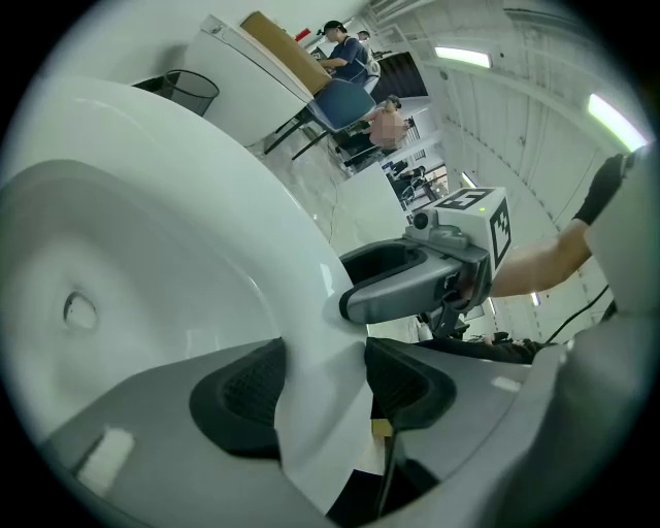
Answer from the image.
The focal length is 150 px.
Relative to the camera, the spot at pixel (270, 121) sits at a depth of 0.62 m.
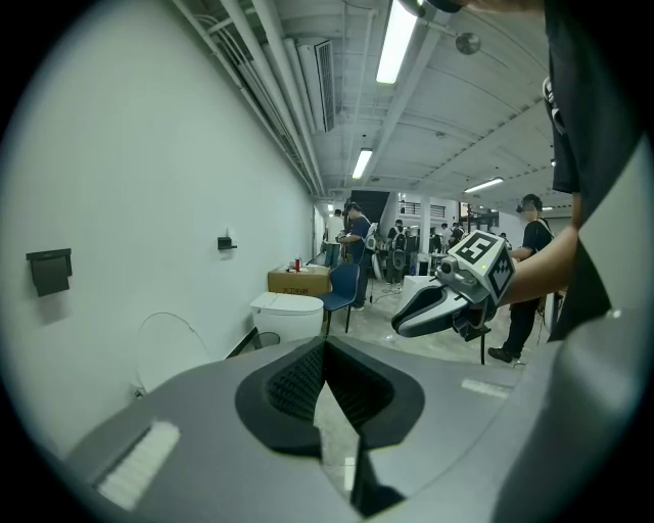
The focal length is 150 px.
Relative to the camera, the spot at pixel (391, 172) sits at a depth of 3.28 m.
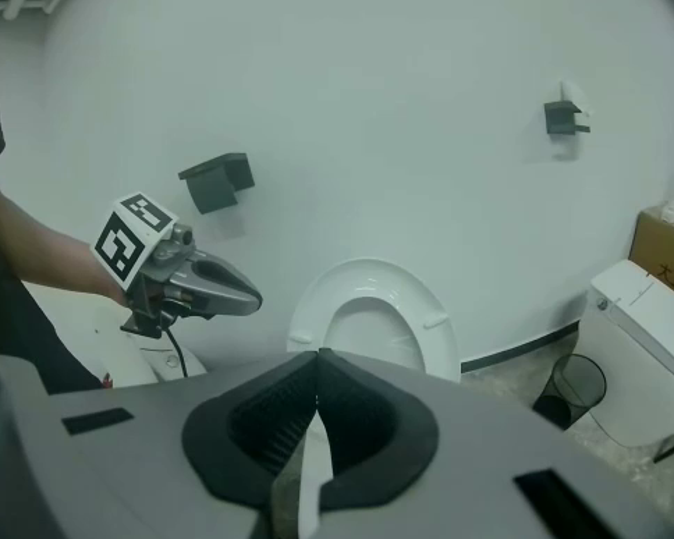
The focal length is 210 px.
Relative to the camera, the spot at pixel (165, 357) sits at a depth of 0.52 m.
